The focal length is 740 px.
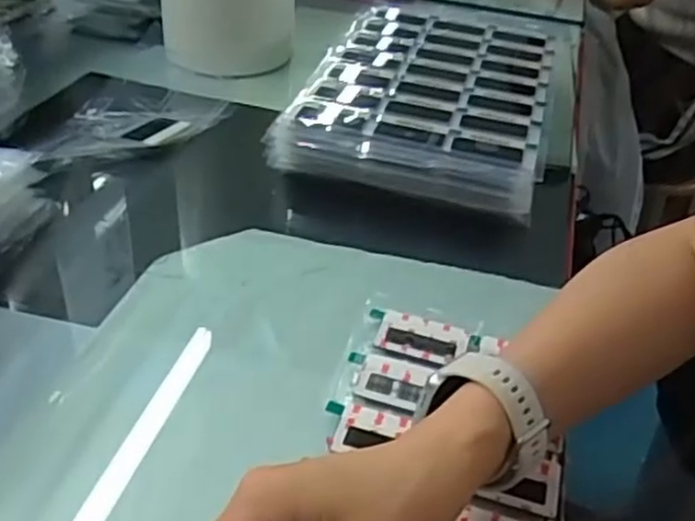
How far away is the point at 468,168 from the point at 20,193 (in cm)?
32.0

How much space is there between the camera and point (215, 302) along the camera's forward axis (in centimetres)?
46.2

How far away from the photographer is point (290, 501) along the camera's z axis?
26.5 cm

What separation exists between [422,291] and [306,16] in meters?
0.552

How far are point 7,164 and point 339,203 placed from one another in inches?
9.38

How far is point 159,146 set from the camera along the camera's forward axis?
600 millimetres

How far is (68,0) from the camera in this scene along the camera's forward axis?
74.4 cm

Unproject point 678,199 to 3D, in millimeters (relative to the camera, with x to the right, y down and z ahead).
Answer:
(639, -118, 1414)

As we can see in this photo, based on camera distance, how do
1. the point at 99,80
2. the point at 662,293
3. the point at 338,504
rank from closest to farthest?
1. the point at 338,504
2. the point at 662,293
3. the point at 99,80

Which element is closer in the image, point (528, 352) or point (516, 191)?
point (528, 352)

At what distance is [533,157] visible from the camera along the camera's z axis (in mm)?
562

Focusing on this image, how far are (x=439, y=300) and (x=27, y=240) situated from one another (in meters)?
0.282

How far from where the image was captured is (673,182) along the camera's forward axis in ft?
4.455

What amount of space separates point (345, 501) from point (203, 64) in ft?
1.845

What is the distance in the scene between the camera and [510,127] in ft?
1.972

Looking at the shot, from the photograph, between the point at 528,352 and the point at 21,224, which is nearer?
the point at 528,352

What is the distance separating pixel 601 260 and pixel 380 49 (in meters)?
0.364

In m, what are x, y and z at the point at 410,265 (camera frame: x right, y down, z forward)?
(0.044, 0.004, 0.517)

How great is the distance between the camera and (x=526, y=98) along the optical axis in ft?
2.130

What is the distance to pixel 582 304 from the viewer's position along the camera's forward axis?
372mm

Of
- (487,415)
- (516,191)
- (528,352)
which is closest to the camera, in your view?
(487,415)

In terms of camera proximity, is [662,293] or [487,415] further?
[662,293]

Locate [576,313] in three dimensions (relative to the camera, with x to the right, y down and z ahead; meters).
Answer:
(0.115, 0.026, 0.367)
